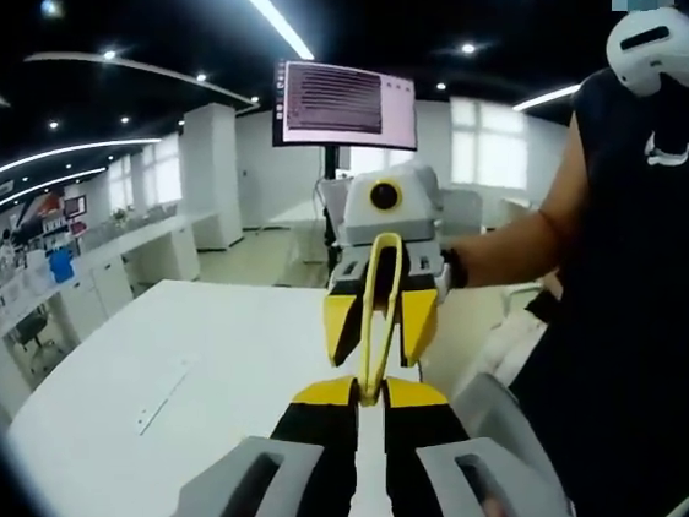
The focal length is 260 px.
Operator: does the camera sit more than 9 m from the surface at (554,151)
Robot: No.
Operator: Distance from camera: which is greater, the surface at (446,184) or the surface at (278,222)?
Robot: The surface at (446,184).
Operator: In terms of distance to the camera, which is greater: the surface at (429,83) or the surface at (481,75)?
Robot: The surface at (429,83).
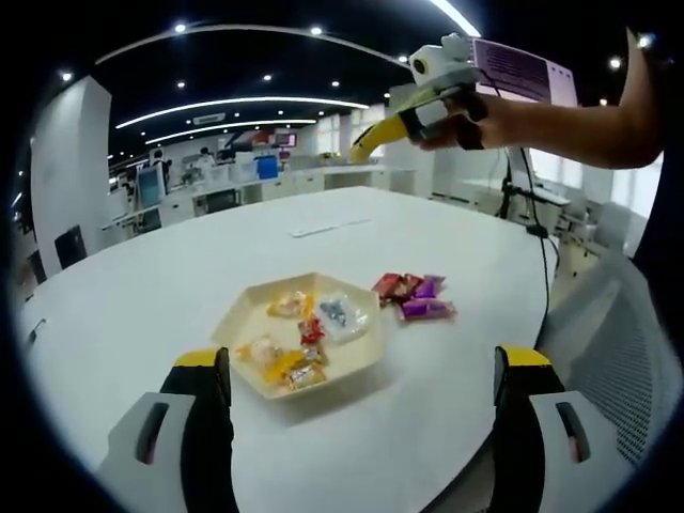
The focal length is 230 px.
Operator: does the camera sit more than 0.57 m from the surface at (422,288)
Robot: No.
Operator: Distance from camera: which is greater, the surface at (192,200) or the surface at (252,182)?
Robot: The surface at (252,182).
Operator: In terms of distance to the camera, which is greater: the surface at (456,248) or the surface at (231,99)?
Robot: The surface at (231,99).
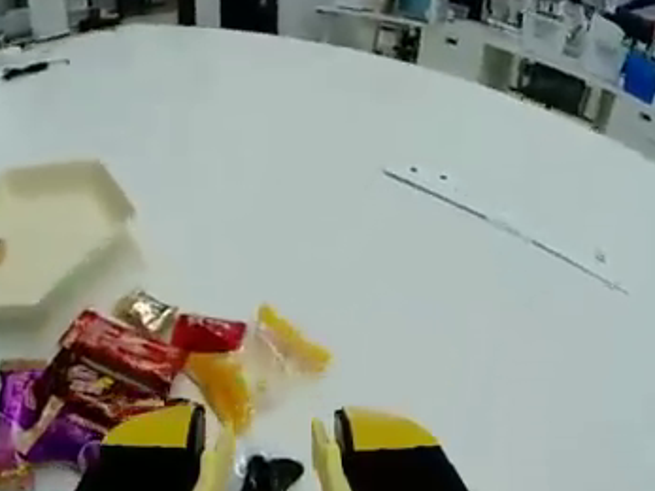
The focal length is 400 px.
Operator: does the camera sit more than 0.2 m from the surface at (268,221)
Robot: Yes.
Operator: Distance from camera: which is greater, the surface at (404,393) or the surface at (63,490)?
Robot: The surface at (404,393).
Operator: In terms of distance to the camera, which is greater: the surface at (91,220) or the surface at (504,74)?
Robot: The surface at (504,74).
